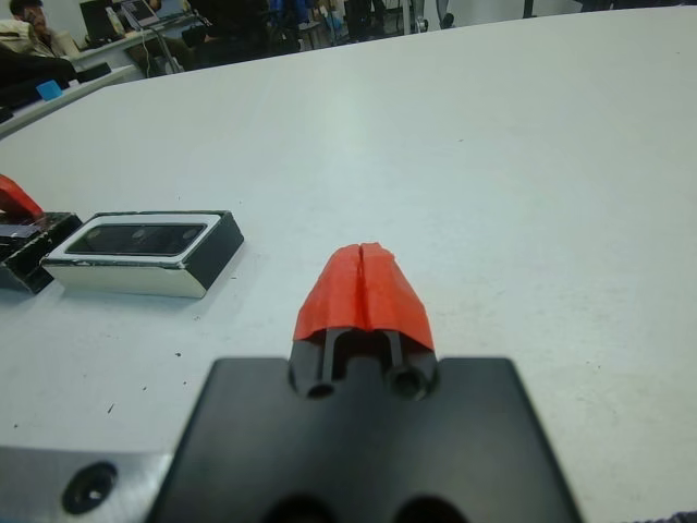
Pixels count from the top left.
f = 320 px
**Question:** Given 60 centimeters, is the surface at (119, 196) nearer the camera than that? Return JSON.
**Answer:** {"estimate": true}

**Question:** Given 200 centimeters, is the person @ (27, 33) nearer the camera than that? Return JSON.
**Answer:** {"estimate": true}

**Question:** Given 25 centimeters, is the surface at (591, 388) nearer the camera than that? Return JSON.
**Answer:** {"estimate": true}

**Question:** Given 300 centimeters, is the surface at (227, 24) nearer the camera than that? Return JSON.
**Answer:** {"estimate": true}

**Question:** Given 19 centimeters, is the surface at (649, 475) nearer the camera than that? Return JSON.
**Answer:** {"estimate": true}

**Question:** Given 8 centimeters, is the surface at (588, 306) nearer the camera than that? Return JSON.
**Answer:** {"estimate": false}

